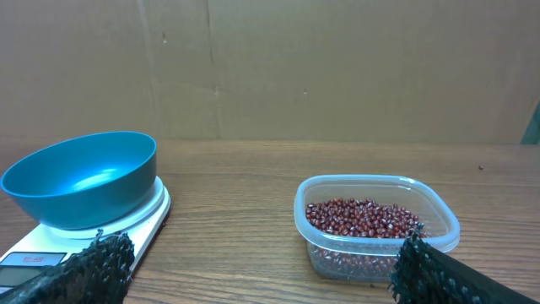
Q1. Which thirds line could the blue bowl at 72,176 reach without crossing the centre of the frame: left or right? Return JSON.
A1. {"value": "left"}

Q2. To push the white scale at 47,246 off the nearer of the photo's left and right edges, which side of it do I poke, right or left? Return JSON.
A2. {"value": "right"}

